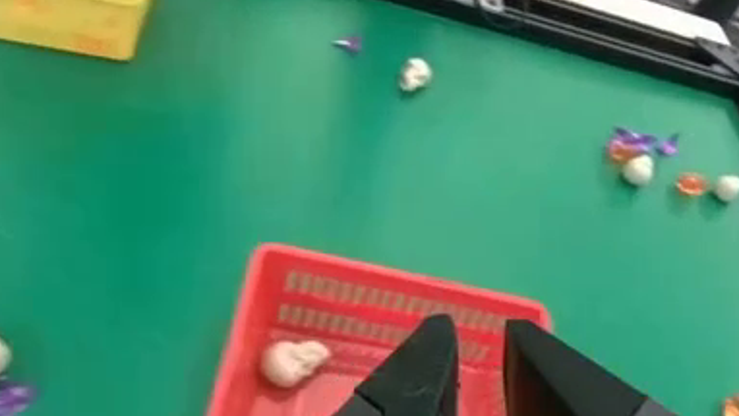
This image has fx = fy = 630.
**Question:** the depth at point (x=455, y=192) in centimetres?
**Answer:** 45.0

**Question:** Tell me how far into the scene point (x=337, y=242) sits, measured from the camera. Measure in centimetres.
**Answer:** 39.3

**Question:** From the camera's point of view, is the red tray at (x=358, y=341) more than 70 centimeters away?
**Answer:** No.

**Question:** I want to know how far the white trinket at (x=296, y=362) is from the camera. Measure in centimetres.
**Answer:** 31.0

**Question:** Where along the depth axis is point (x=113, y=252), counting from the camera in centimetres?
**Answer:** 35.1

